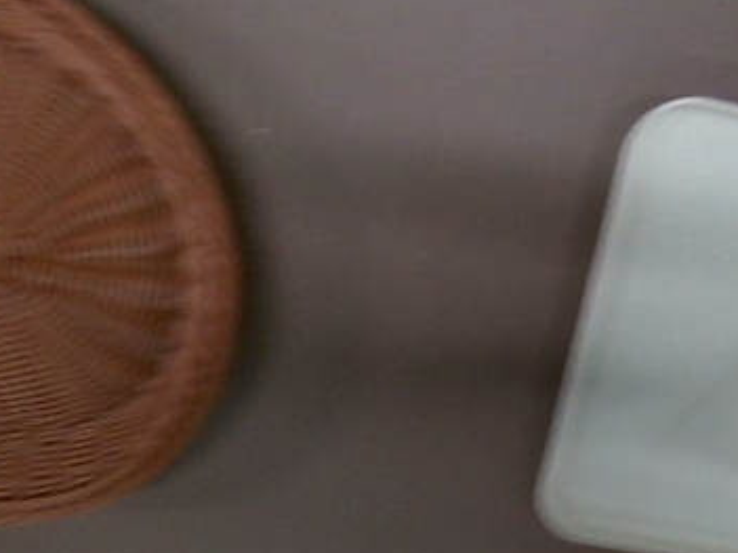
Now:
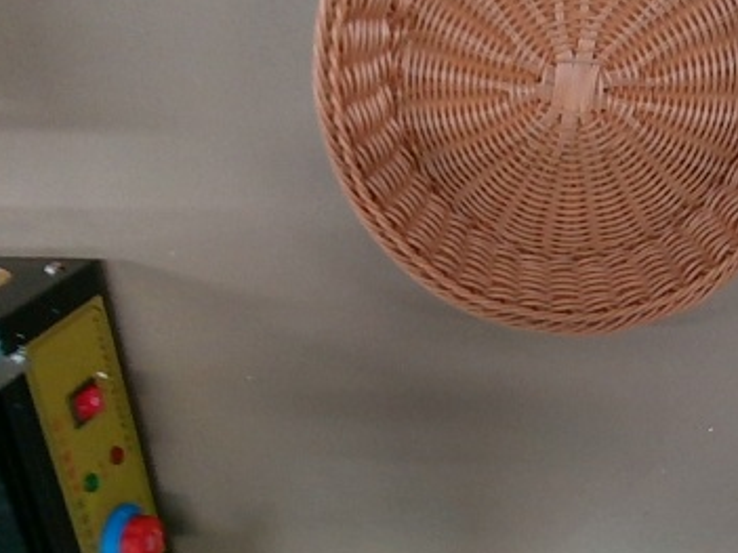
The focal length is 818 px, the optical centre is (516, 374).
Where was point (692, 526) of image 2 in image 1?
out of view
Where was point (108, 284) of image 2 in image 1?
out of view
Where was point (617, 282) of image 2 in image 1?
[26, 471]
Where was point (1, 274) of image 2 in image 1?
out of view
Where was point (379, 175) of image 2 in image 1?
out of view
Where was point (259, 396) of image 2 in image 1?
out of view
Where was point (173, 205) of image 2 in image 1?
out of view
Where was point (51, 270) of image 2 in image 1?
out of view
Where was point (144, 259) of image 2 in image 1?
out of view
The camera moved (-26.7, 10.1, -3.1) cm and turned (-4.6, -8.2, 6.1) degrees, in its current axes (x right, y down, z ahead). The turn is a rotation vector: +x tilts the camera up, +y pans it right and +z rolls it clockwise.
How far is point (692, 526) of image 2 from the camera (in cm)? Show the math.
In image 1: out of view, so can't triangulate
Depth by eye ≈ 64.8 cm
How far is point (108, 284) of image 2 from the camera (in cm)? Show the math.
In image 1: out of view, so can't triangulate
Depth by eye ≈ 59.3 cm
